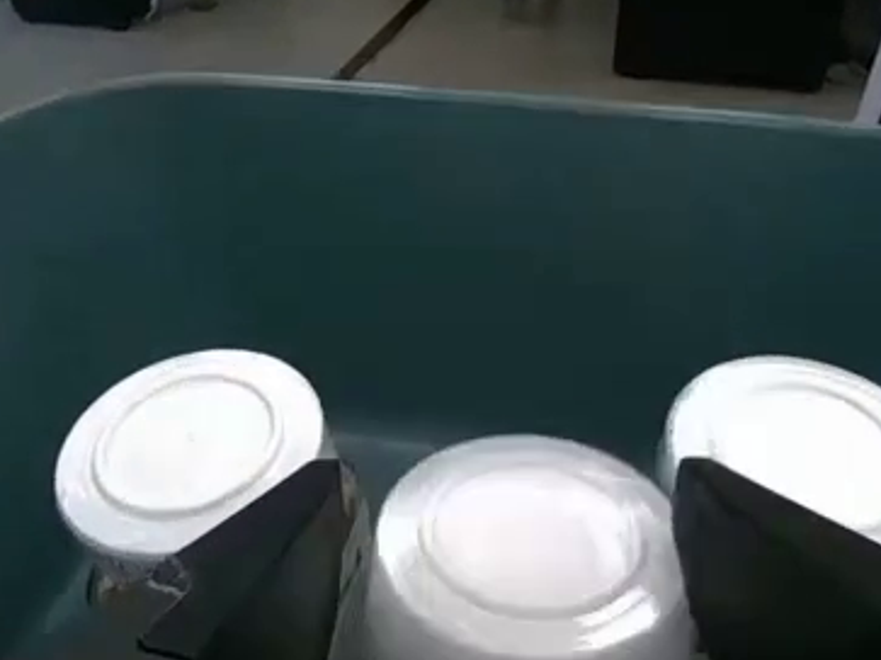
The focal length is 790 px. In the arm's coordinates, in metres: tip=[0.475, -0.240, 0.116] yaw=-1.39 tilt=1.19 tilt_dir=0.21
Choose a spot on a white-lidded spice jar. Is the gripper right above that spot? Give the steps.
White-lidded spice jar: at (527, 544)
Spot straight below the gripper: (529, 519)
Offset right in the image: about -0.001 m
Offset up in the image: about -0.004 m
Image right, in the arm's axes = (cos(yaw), sin(yaw)) = (cos(-1.39), sin(-1.39)) = (0.180, -0.984)
Image up, in the arm's axes = (-sin(yaw), cos(yaw)) = (0.984, 0.180)
Move = offset right * image right + offset up * image up = -0.001 * (0.180, -0.984) + (-0.004) * (0.984, 0.180) = (-0.004, 0.000) m
Goal = tip + move = (0.475, -0.240) + (-0.004, 0.000) = (0.471, -0.240) m
Length of the move = sqrt((-0.004)^2 + 0.000^2) = 0.004 m
Lined up (within 0.02 m)? 0.004 < 0.02, so yes
